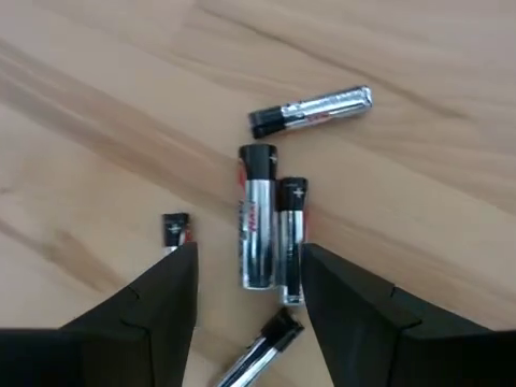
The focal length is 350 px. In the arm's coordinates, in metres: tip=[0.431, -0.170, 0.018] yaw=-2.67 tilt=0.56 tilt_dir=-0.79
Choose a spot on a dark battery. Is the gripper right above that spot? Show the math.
Dark battery: pixel (291, 191)
Spot straight below the gripper: (258, 258)
Error right in the picture ~ 0.012 m
Error up in the picture ~ 0.022 m
Picture right, in the arm's axes = (cos(yaw), sin(yaw)) = (cos(-2.67), sin(-2.67)) = (-0.891, -0.454)
Picture up, in the arm's axes = (-sin(yaw), cos(yaw)) = (0.454, -0.891)
Move = error right * picture right + error up * picture up = 0.012 * (-0.891, -0.454) + 0.022 * (0.454, -0.891) = (-0.001, -0.025) m
Target = tip + move = (0.431, -0.170) + (-0.001, -0.025) = (0.430, -0.195) m
Length of the move = sqrt((-0.001)**2 + (-0.025)**2) = 0.025 m
Lined up (within 0.02 m)? 0.025 >= 0.02, so no
